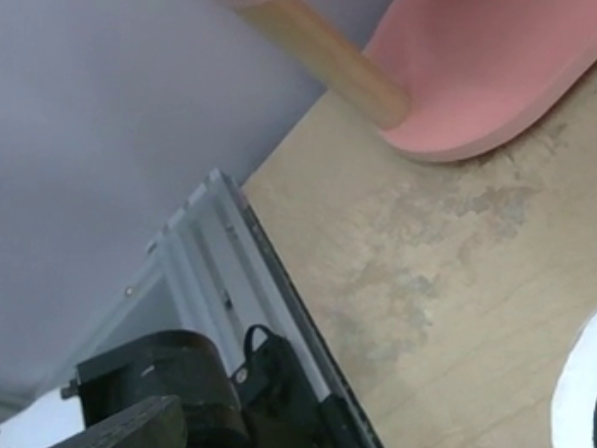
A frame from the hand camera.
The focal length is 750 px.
The real-world distance between the point at (112, 136) and the point at (584, 169) is approximately 380 mm.
The real-world distance between the point at (7, 426) and the point at (570, 423) is approximately 272 mm.
The real-world distance between the point at (424, 395) and the point at (242, 289) is approximately 200 mm.
